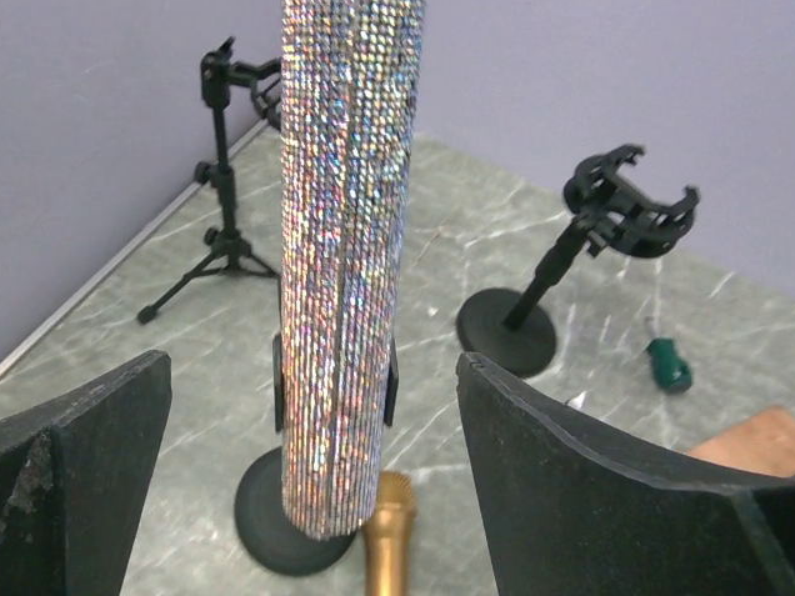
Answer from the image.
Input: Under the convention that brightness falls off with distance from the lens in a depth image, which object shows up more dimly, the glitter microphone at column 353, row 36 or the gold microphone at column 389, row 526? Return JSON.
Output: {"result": "the gold microphone"}
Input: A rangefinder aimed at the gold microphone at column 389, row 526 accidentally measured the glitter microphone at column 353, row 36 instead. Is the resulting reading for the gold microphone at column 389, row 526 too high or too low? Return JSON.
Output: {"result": "too low"}
